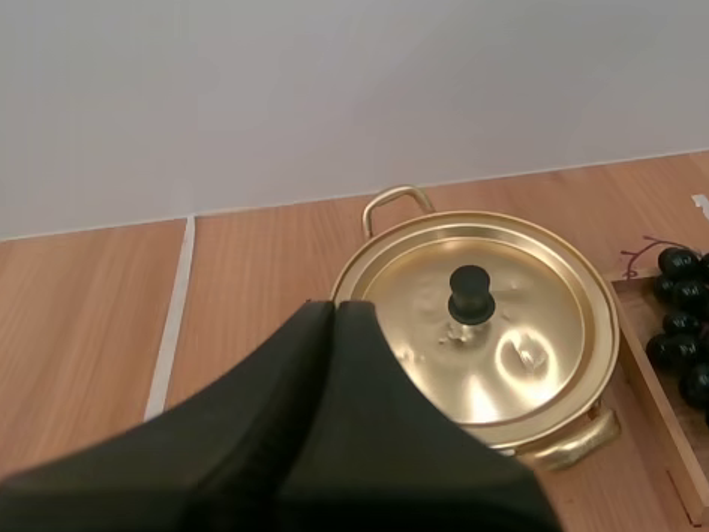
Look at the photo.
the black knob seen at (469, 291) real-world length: 35 millimeters
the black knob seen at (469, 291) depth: 325 millimeters
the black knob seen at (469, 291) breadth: 24 millimeters
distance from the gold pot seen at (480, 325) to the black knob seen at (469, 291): 24 millimeters
